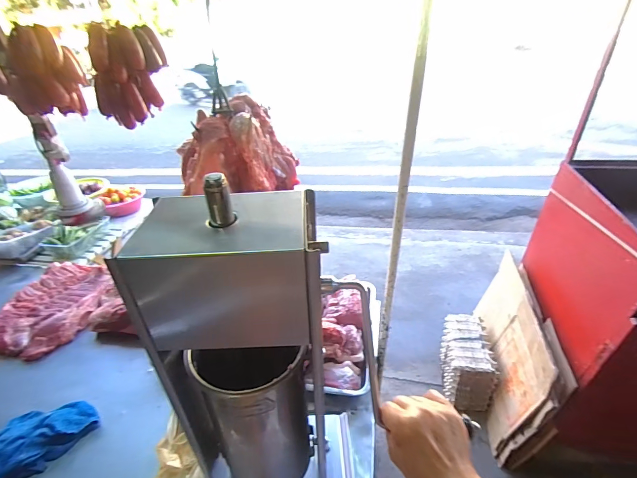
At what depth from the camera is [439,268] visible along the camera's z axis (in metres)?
2.26

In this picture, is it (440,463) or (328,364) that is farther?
(328,364)

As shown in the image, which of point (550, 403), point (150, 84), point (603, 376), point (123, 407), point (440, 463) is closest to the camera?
point (440, 463)

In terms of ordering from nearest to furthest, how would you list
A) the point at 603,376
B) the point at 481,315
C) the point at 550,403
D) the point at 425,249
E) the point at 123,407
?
the point at 123,407
the point at 550,403
the point at 603,376
the point at 481,315
the point at 425,249

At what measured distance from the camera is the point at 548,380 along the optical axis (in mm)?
1088

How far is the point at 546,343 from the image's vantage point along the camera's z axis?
1.14 metres

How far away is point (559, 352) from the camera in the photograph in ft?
3.72

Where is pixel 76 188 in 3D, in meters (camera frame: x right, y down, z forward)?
(-0.582, -0.122, 0.771)

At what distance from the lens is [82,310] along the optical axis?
1.02 metres

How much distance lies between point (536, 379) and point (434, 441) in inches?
41.48

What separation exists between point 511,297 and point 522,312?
139 millimetres

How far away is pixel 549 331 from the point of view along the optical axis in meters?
1.21

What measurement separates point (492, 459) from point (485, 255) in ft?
4.36

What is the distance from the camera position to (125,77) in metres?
0.55

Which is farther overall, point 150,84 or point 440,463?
point 150,84

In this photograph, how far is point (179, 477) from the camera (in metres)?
0.67

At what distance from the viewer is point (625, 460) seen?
4.049ft

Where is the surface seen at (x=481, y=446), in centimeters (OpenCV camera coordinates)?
(65.9, 84.5, 140.8)

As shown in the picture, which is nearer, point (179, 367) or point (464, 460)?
point (464, 460)

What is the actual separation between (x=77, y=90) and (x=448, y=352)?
154.8 centimetres

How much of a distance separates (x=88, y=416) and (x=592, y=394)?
160.5 centimetres

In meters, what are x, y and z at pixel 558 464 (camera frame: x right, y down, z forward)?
(0.904, 0.853, 1.322)

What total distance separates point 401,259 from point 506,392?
3.413ft
